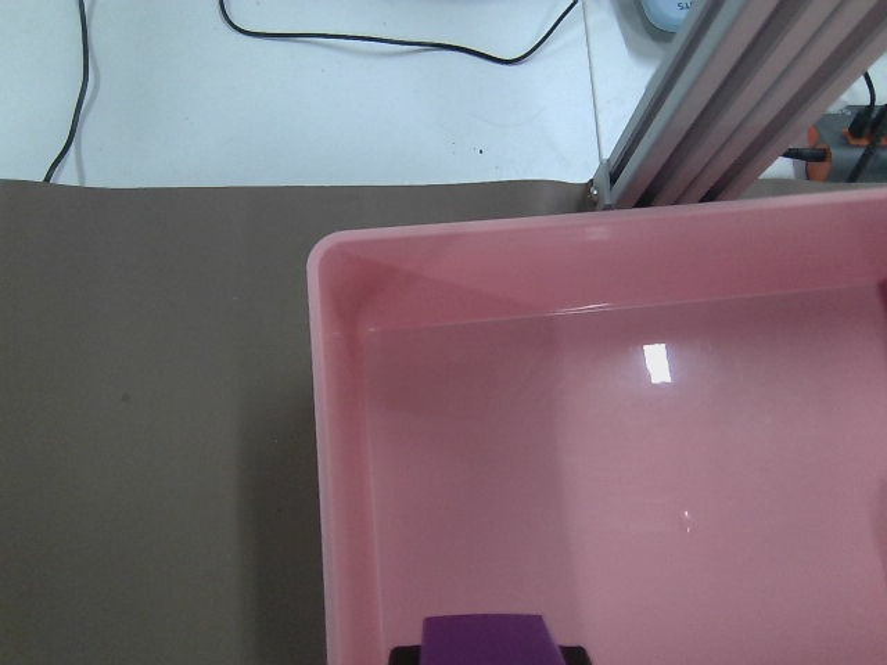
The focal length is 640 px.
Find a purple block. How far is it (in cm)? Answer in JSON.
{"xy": [466, 637], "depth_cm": 12.8}
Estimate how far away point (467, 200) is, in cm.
35.2
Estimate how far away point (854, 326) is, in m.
0.34
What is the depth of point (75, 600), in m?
0.29
